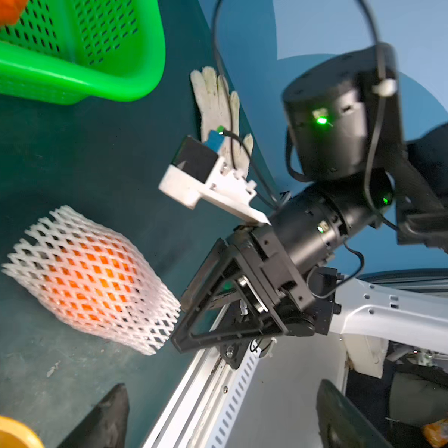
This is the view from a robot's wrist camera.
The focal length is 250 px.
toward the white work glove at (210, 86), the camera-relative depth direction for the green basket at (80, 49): farther
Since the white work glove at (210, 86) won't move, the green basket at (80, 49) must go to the right in the image to meet it.
